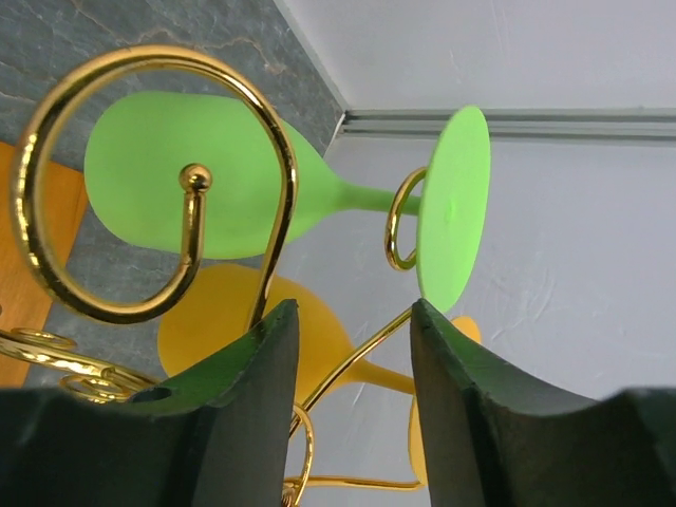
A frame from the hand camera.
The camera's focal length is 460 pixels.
<question>What's the distance to point column 232, row 379 from the camera position?
[1] 8.3 centimetres [2] 4.3 centimetres</question>
<answer>1</answer>
<question>What's the distance to point column 500, row 208 from the camera position?
[1] 34.6 centimetres [2] 22.5 centimetres [3] 53.1 centimetres</question>
<answer>3</answer>
<question>What's the distance to point column 127, row 346 from the camera position?
[1] 26.8 centimetres [2] 45.0 centimetres [3] 75.8 centimetres [4] 15.9 centimetres</question>
<answer>2</answer>
<question>What's the distance to point column 250, row 476 from the camera position?
[1] 13.8 centimetres [2] 25.4 centimetres [3] 7.5 centimetres [4] 4.1 centimetres</question>
<answer>3</answer>
